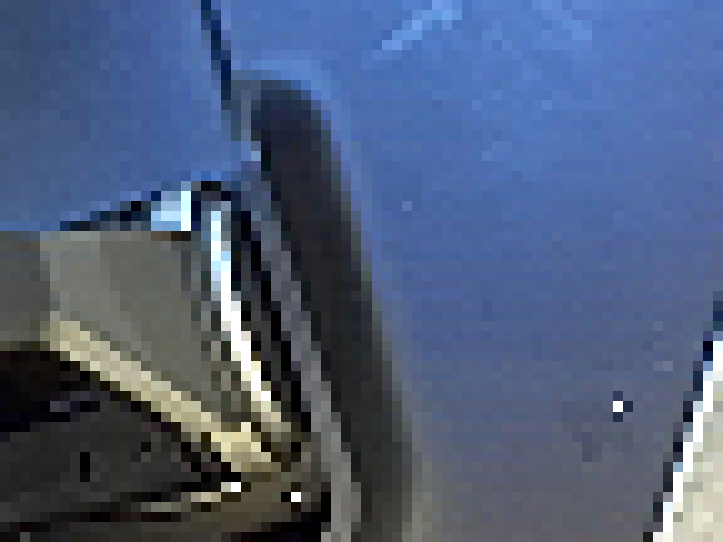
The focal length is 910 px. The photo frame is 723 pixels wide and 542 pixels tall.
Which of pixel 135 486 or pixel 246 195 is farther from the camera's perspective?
pixel 246 195

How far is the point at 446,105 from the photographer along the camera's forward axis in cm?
40.6

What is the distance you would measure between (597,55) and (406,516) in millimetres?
202

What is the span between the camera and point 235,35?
43.2cm

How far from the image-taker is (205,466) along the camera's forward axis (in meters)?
0.33

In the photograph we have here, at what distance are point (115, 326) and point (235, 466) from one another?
0.319 feet

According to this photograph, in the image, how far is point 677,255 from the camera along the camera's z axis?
0.38m

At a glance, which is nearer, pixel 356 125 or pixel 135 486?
pixel 135 486

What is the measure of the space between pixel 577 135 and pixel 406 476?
154 mm

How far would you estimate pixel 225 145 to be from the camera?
42.8 centimetres

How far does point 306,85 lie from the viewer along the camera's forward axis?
416 millimetres

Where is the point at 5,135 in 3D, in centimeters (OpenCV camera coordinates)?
(-19.4, -7.6, 47.9)

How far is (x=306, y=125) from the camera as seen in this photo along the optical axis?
41.0cm

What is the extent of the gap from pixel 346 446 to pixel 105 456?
118 millimetres

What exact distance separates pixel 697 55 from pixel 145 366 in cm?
25.4

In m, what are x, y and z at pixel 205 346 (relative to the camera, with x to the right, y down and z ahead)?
(-0.054, 0.026, 0.314)

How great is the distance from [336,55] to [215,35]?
6.4cm

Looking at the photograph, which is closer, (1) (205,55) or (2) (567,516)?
(2) (567,516)

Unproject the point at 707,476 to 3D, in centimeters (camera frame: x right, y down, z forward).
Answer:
(23.0, 14.1, 65.9)

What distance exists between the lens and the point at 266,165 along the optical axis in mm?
406

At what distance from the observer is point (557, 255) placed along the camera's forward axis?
38.3cm
